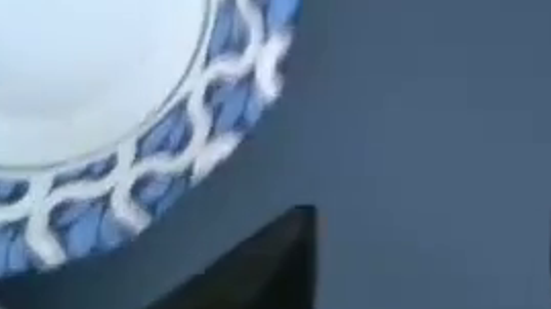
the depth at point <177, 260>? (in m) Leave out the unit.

0.280

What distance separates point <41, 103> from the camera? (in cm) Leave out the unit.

22.4

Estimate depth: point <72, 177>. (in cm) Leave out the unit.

21.7

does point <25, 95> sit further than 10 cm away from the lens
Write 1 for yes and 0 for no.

1

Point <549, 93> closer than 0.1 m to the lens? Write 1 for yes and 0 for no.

0

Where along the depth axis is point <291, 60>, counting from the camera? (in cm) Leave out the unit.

26.3

